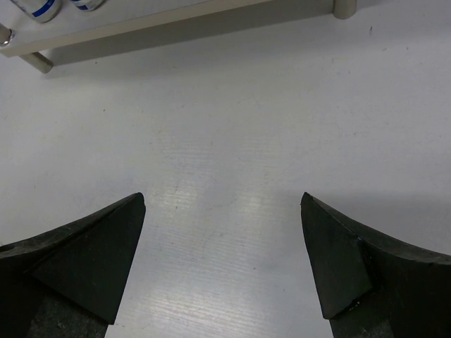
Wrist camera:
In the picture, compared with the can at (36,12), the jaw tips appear lower.
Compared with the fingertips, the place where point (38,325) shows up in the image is lower.
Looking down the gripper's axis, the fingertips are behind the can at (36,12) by 30.8 cm.
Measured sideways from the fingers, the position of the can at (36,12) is 25.5 cm left.
